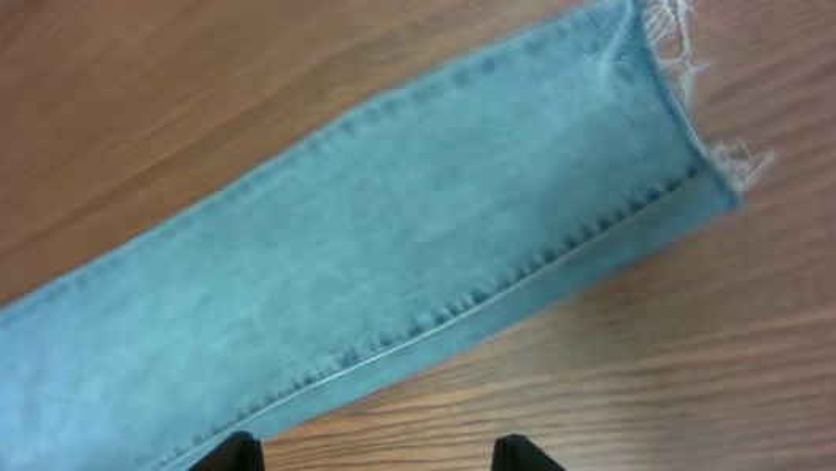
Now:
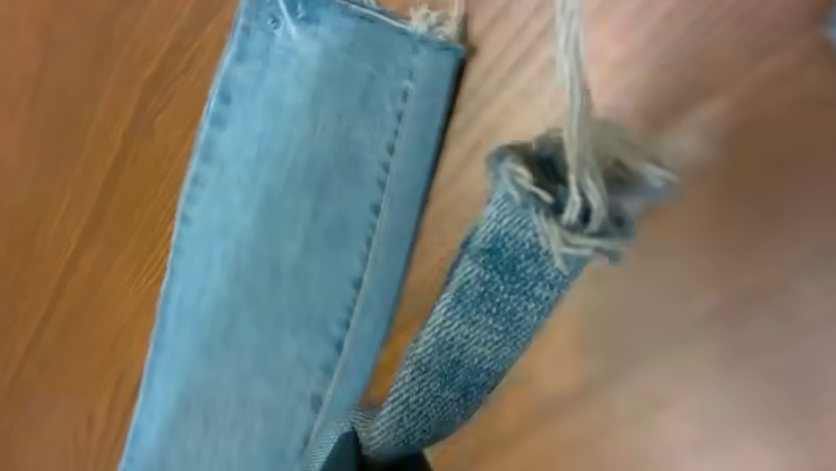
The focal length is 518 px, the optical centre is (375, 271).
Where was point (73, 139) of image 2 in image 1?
[217, 64]
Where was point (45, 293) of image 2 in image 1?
[88, 194]
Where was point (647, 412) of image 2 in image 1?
out of view
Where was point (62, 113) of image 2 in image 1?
[218, 35]
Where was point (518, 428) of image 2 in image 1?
out of view
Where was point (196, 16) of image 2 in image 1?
[430, 21]
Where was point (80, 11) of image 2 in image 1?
out of view
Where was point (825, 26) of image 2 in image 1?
out of view
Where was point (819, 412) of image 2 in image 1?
out of view
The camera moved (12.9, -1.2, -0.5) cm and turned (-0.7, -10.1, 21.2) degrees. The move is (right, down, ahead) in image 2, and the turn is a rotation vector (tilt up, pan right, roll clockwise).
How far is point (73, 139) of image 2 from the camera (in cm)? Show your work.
Match in image 1: (217, 64)
Lens distortion: small
With the camera's turn undone = (217, 64) rotated by (0.7, 10.1, -21.2) degrees = (249, 119)
Shift in x = 249 - 73 = 176 px
Pixels from centre = 249 - 375 = -126 px
Depth = (focal length * move right - pixels from centre * move ahead) / shift = (518 * 12.9 - (-126) * (-0.5)) / 176 = (6682.2 - 63) / 176 = 6619.2 / 176 = 37.6 cm
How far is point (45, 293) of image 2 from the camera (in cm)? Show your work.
Match in image 1: (88, 194)
Lens distortion: small
With the camera's turn undone = (88, 194) rotated by (0.7, 10.1, -21.2) degrees = (187, 279)
Shift in x = 187 - 45 = 142 px
Pixels from centre = 187 - 375 = -188 px
Depth = (focal length * move right - pixels from centre * move ahead) / shift = (518 * 12.9 - (-188) * (-0.5)) / 142 = (6682.2 - 94) / 142 = 6588.2 / 142 = 46.4 cm
